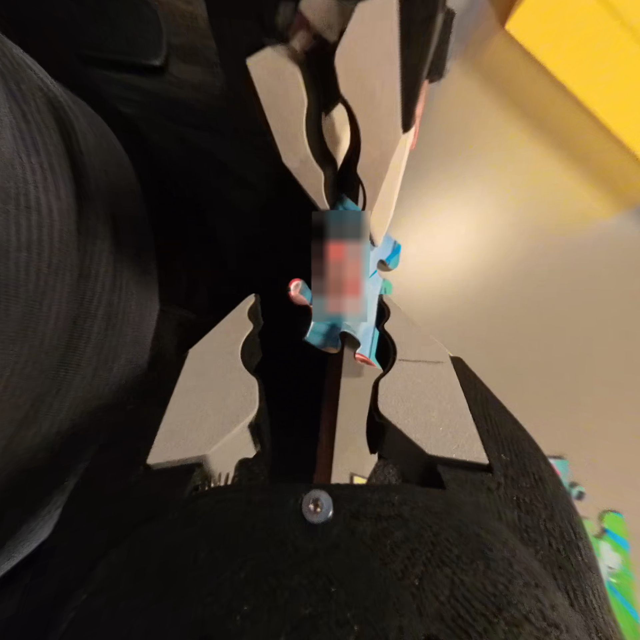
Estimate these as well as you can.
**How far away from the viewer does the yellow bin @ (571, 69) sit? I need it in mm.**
257 millimeters.

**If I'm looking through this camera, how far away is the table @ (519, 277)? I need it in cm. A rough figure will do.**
22 centimeters.

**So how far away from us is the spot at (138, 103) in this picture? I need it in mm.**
235 millimeters.

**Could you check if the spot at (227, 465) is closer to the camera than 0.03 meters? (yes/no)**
No.

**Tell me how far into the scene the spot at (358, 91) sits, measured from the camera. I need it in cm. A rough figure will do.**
11 centimeters.

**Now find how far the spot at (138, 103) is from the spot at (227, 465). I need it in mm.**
312 millimeters.

